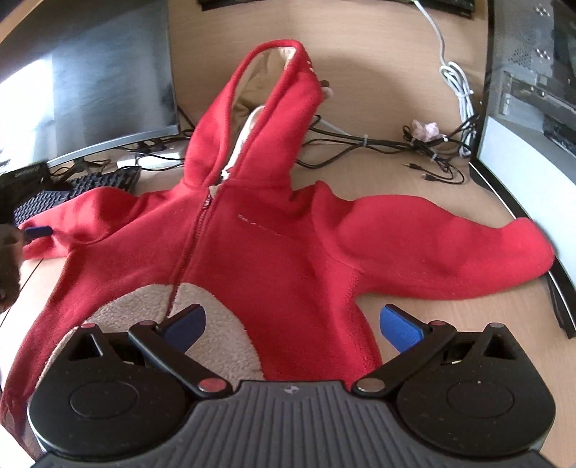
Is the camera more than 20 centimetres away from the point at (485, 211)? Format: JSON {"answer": true}
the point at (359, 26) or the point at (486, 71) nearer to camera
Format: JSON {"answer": "point at (486, 71)"}
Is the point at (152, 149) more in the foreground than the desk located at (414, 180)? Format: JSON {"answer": false}
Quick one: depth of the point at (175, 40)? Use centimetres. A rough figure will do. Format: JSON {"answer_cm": 36}
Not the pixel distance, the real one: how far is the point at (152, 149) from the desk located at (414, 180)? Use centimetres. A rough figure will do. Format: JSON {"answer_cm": 51}
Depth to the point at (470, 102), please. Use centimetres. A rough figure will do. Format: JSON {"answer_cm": 34}
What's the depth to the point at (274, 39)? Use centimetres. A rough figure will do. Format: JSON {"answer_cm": 36}
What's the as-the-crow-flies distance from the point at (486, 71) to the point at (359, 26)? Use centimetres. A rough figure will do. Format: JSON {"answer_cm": 22}
